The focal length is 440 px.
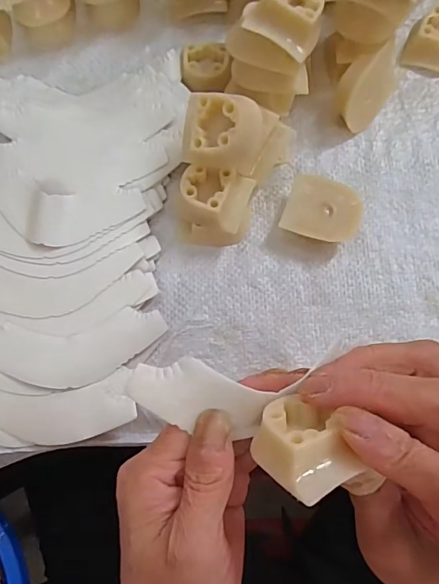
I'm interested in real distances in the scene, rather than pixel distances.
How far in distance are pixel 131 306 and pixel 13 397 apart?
0.09 metres

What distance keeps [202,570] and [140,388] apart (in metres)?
0.07

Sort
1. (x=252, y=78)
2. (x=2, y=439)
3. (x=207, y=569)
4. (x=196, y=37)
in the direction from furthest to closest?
(x=196, y=37), (x=252, y=78), (x=2, y=439), (x=207, y=569)

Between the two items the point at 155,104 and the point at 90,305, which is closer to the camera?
the point at 90,305

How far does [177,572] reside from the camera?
156 millimetres

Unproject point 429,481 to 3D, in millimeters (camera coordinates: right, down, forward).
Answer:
(65, 59, 134)

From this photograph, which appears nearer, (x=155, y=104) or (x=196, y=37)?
(x=155, y=104)

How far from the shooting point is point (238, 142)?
0.25 metres

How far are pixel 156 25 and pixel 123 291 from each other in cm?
20.6

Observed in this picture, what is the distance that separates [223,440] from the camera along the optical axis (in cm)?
16.8

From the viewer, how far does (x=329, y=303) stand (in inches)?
11.13

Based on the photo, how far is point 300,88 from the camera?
0.947ft

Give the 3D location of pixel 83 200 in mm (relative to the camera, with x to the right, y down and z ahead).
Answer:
(-85, -56, 282)

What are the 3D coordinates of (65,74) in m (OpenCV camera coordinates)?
(-0.109, -0.153, 0.328)

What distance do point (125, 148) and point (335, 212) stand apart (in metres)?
0.14

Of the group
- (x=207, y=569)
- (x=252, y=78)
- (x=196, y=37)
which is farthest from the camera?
(x=196, y=37)

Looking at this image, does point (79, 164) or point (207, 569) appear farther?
point (79, 164)

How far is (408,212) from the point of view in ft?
0.99

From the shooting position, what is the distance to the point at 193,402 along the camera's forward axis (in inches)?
6.81

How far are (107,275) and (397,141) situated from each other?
21.3 cm

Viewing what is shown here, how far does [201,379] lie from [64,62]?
275mm

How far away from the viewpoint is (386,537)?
6.53 inches

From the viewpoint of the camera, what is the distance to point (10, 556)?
32.3cm
